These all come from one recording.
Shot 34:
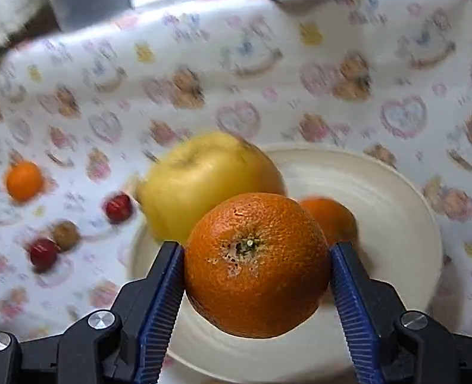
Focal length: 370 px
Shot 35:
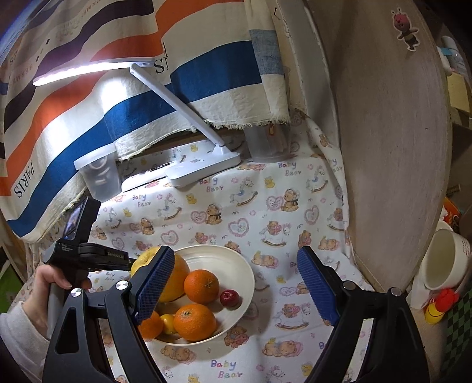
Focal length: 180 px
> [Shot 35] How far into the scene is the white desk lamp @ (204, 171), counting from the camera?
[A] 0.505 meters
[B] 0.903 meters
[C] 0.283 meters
C
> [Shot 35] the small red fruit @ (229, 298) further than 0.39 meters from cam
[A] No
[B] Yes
A
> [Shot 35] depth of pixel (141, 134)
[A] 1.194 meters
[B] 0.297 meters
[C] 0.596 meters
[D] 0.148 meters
B
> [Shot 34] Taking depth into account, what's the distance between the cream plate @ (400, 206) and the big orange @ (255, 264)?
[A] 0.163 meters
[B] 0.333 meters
A
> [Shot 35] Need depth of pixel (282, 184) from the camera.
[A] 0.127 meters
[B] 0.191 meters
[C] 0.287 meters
C
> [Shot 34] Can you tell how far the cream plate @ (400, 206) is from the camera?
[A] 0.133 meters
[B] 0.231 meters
B
